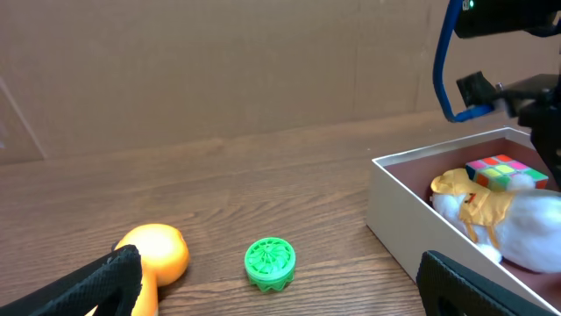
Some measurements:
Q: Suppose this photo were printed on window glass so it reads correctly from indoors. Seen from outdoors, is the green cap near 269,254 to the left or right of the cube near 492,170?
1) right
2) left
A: 1)
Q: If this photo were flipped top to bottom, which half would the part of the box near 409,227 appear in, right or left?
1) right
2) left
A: 1)
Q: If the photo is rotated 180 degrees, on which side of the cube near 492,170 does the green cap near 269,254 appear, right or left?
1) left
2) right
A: 2)
